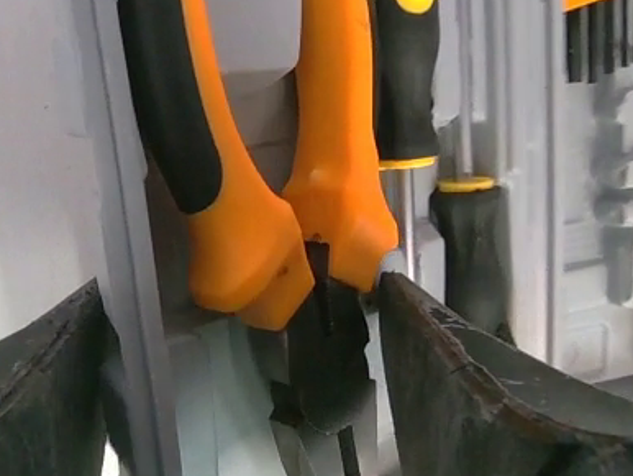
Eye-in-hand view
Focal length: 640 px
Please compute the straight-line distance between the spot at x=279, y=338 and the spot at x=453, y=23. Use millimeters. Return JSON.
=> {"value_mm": 90}
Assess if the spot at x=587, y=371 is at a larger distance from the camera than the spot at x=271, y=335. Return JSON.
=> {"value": true}
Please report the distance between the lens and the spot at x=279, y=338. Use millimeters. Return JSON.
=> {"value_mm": 129}
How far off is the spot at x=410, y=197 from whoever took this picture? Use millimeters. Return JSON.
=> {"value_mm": 162}
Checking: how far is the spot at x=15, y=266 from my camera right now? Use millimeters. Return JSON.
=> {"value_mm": 151}
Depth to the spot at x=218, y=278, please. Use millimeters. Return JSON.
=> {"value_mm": 119}
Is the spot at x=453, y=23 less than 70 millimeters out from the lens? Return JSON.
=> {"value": false}
